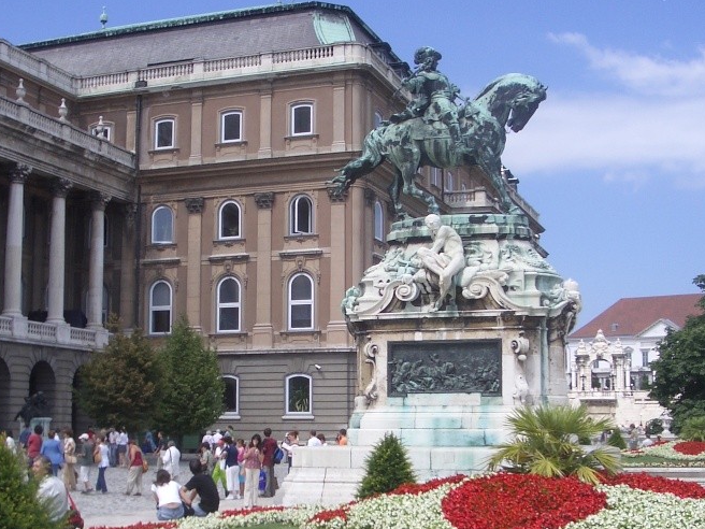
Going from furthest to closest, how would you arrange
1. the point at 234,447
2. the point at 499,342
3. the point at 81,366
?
the point at 81,366 → the point at 234,447 → the point at 499,342

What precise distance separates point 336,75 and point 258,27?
25.0 ft

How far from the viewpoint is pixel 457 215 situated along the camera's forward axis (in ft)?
67.0

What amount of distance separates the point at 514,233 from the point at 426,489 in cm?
672

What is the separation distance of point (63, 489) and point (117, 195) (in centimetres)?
4534

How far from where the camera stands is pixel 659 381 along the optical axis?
219 ft

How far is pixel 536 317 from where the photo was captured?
728 inches

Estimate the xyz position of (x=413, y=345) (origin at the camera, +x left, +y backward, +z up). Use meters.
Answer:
(-1.02, -19.12, -1.36)

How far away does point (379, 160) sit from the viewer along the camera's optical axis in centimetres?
2151

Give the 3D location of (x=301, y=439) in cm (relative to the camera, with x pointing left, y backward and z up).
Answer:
(230, -5098, -786)

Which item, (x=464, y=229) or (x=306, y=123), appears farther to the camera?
(x=306, y=123)

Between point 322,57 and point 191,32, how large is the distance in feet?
33.7

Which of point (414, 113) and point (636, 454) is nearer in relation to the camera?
point (414, 113)

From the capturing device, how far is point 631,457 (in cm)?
3859

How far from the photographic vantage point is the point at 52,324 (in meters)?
50.2

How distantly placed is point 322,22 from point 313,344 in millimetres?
16703

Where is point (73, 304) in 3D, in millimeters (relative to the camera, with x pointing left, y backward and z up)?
(14031, -57242, -2029)

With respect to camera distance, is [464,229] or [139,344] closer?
[464,229]

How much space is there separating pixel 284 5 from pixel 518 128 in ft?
130

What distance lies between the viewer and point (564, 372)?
1930 centimetres

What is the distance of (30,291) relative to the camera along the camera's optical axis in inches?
2145

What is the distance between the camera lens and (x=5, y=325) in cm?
4733

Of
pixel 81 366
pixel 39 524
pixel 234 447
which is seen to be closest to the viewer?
pixel 39 524
